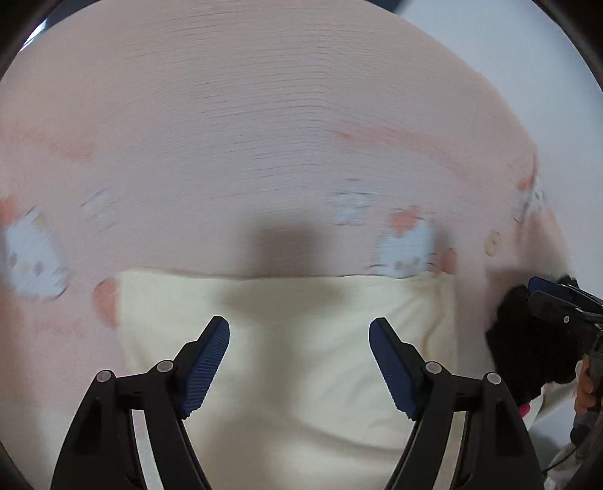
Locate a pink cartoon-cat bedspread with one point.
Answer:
(302, 132)

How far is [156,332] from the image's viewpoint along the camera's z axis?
0.957 ft

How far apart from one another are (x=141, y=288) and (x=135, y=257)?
0.165ft

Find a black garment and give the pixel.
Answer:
(528, 354)

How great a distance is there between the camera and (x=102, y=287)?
25.9cm

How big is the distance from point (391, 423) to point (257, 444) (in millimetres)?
232

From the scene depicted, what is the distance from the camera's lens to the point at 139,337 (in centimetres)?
27.8

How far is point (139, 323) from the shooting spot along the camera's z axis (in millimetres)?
285

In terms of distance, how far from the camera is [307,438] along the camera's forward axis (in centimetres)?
27.3

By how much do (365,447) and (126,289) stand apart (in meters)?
0.459

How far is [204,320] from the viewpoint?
0.322 m

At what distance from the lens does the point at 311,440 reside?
10.70 inches

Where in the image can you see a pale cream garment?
(302,361)

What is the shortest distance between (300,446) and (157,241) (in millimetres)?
361

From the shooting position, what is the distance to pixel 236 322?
0.336 metres

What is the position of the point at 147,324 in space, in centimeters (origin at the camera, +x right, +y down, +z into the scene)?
(-23.4, 11.0, 28.9)

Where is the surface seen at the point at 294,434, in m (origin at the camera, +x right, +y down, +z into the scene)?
(-0.007, 0.278, 0.276)
